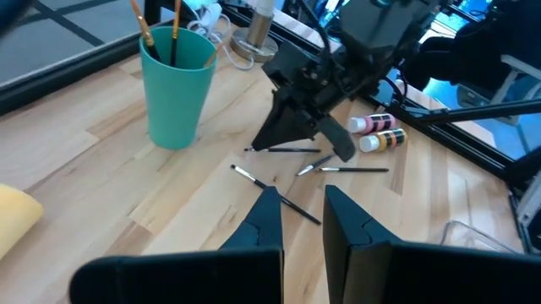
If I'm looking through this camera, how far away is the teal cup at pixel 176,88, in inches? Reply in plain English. Measured from the camera, the teal cup at pixel 176,88 is 10.8 in away.
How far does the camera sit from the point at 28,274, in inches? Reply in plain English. From where the picture was taken, the point at 28,274 is about 9.0 in away.
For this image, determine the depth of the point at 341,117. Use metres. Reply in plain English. The depth of the point at 341,117 is 0.523 m.
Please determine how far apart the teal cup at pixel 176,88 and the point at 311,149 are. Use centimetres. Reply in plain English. The distance separating the teal cup at pixel 176,88 and the point at 311,149 is roughly 23.8 cm.
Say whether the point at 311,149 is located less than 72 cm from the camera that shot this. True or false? True.
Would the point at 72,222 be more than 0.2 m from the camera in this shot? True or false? True.
